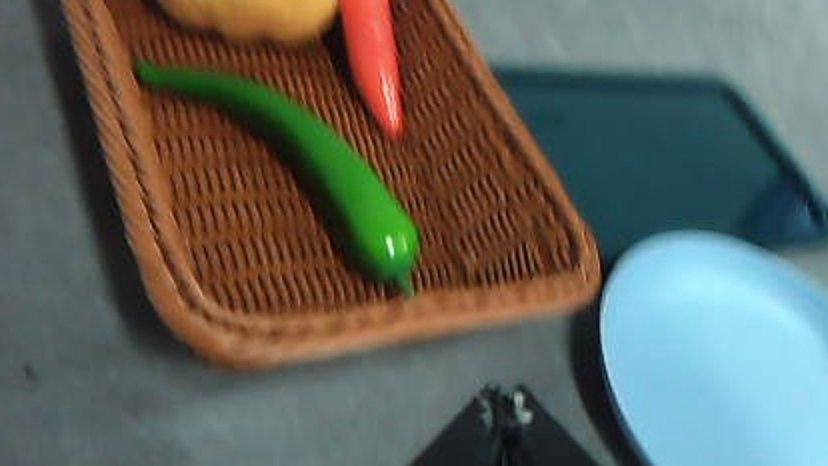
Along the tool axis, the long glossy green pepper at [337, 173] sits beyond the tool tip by 0.271 m.
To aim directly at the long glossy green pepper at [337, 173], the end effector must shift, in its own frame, down.
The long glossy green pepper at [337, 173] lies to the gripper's left.
